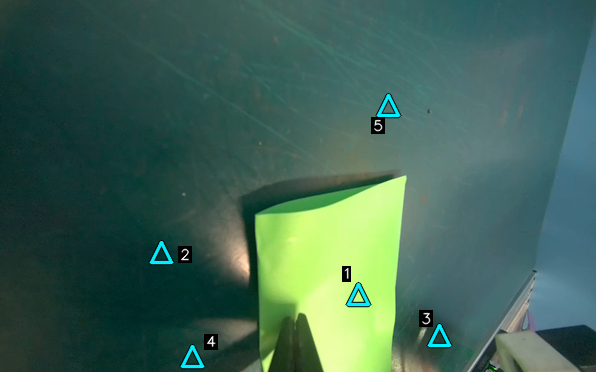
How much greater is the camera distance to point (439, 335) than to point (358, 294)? 9.6 cm
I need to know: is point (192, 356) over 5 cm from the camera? yes
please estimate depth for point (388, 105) 10.6 cm
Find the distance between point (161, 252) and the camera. 6.4 cm
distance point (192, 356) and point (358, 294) 8.2 cm
